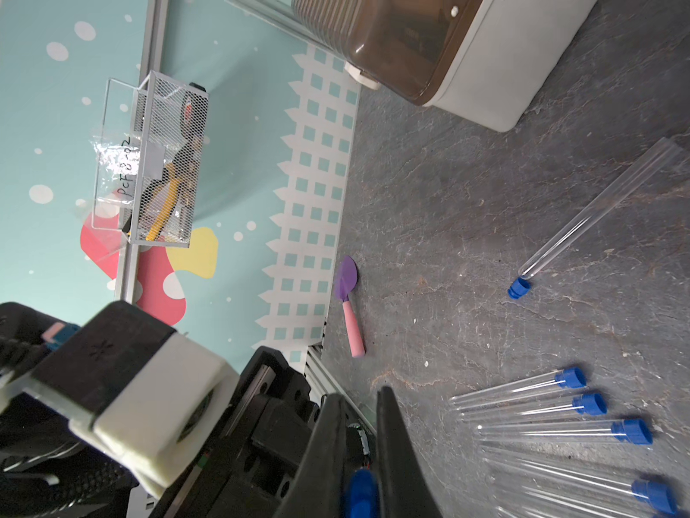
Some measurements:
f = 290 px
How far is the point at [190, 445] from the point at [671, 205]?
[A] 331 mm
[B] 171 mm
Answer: A
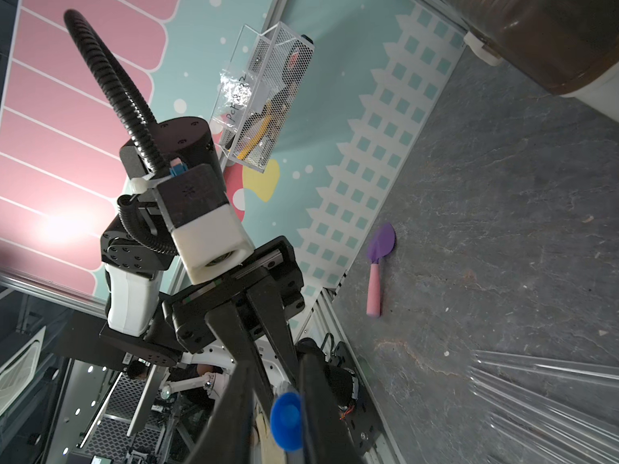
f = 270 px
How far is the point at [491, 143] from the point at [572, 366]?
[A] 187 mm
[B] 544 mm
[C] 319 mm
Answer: C
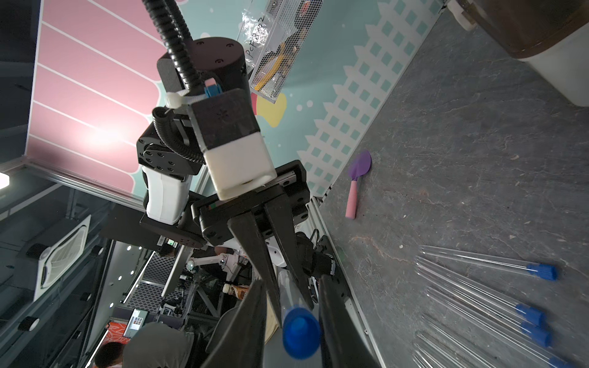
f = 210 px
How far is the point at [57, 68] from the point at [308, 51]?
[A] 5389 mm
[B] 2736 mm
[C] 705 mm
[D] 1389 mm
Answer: C
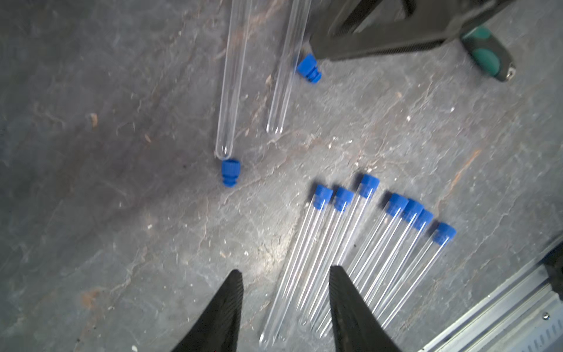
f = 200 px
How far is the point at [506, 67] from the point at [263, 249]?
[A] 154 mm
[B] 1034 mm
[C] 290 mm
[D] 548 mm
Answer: C
